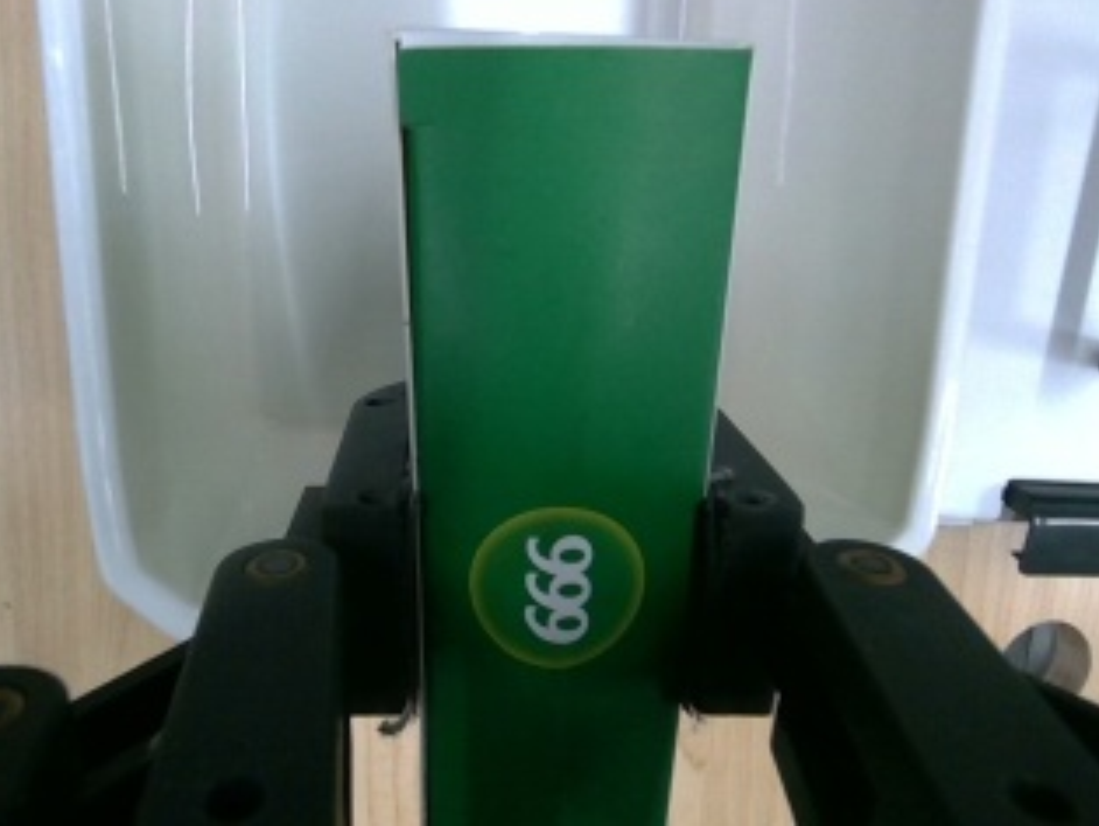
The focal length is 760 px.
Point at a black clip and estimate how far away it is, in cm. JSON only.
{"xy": [1093, 519], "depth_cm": 28.3}
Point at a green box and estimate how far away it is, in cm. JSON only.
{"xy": [575, 302], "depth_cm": 7.2}
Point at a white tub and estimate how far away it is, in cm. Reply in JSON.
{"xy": [82, 337], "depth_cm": 13.3}
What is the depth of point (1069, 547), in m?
0.285
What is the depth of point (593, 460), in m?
0.077
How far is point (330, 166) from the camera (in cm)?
25.2
